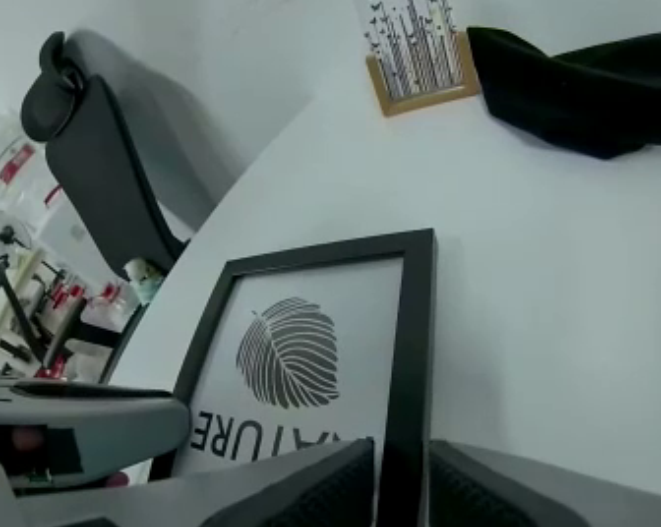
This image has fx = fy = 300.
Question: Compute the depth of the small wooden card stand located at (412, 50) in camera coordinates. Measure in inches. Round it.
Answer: 10 inches.

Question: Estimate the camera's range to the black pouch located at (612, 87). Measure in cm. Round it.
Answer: The black pouch located at (612, 87) sits about 13 centimeters away.

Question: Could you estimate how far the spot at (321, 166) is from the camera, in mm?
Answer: 289 millimeters, roughly.

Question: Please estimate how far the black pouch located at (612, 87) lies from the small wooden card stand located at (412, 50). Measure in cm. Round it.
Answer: It's about 20 centimeters.

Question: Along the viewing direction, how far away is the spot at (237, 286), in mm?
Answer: About 214 millimeters from the camera.

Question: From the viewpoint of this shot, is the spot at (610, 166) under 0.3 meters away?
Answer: Yep.

